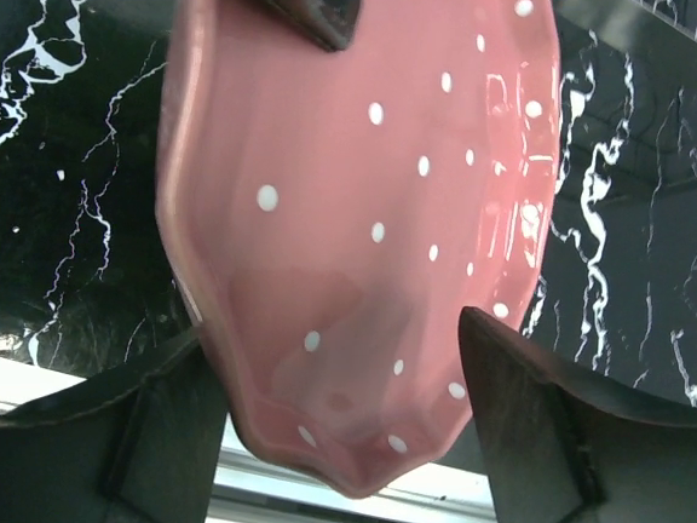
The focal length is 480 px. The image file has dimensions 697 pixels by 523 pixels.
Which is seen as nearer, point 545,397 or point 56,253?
point 545,397

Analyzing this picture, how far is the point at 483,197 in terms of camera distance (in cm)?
19.6

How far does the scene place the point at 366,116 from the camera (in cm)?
13.0

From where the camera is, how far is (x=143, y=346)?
21.4 centimetres

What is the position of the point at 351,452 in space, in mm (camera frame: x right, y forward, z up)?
(1, 136, -55)

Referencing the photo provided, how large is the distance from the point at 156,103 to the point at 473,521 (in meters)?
0.278

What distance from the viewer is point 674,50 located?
268 mm

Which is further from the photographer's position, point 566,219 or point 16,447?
point 566,219

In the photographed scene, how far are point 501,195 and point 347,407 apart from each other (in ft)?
0.402

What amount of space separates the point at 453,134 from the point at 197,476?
133 mm

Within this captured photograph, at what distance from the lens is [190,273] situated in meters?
0.088

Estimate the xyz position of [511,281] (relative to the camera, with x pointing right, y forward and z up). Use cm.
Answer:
(7.4, 21.4, -0.9)

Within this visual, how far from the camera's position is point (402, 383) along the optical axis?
15.8cm

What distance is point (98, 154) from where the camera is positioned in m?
0.219

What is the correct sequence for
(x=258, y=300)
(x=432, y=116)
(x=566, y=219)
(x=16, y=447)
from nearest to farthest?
(x=16, y=447)
(x=258, y=300)
(x=432, y=116)
(x=566, y=219)

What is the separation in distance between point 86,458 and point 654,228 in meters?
0.377

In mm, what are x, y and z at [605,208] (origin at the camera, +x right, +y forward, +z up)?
(177, 322, 36)

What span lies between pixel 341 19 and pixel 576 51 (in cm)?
30.0

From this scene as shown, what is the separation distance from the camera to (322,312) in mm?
125

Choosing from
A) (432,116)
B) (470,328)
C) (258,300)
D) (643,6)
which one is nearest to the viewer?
(258,300)

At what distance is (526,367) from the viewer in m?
0.093

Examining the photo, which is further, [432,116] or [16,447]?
[432,116]

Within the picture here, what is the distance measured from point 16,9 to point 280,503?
0.266 meters
